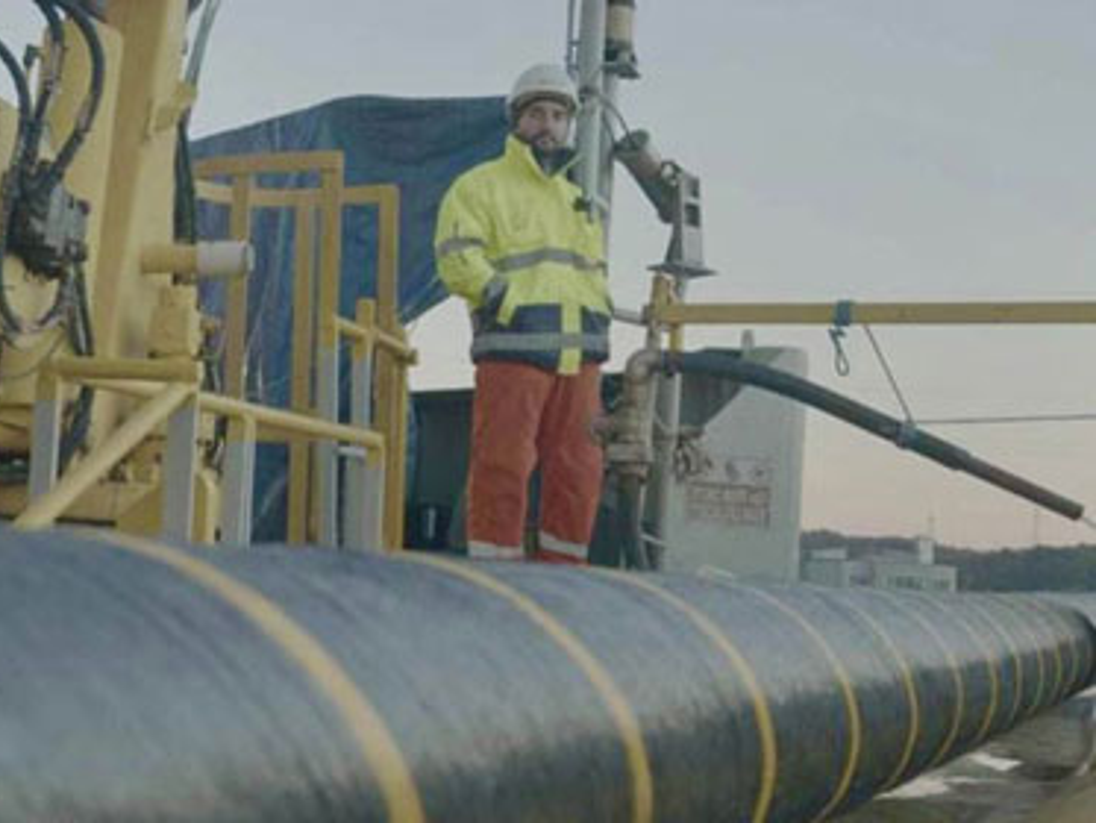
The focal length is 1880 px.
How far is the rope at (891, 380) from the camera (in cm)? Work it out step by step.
Edge pixels: (865, 324), (912, 424)
True size ≈ 42.6 cm
Apparent size = √((912 − 865)² + (424 − 324)²) = 110 px
Distance from the camera = focal length × true size ÷ apparent size = 1880 × 42.6 ÷ 110 = 728.1 cm
